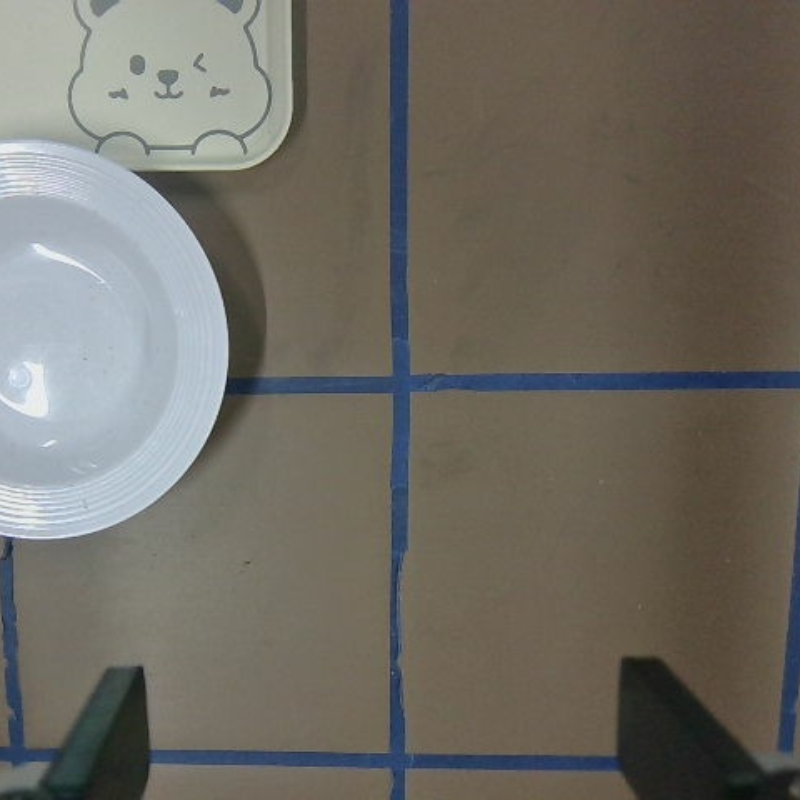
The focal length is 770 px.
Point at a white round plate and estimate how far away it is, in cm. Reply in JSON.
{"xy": [34, 329], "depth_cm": 45.6}
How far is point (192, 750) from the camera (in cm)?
49.4
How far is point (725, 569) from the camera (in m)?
0.461
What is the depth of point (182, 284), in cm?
42.6
